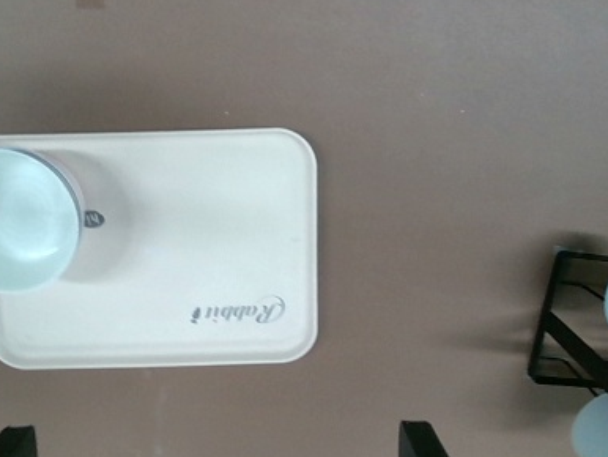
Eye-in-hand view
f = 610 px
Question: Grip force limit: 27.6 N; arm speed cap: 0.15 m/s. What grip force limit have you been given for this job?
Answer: 27.6 N

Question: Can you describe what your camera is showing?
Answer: I see a brown surface from above, with a white tray holding a round pale container on the left and a black frame with pale blue parts at the right edge.

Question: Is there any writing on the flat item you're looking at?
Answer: Yes, there is.

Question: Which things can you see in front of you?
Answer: A white tray, a round pale cup-like container, a black frame and pale blue rounded objects.

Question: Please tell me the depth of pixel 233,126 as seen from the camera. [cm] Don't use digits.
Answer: fifty-two centimetres

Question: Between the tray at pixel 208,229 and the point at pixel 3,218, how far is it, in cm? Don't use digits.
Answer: eighteen centimetres

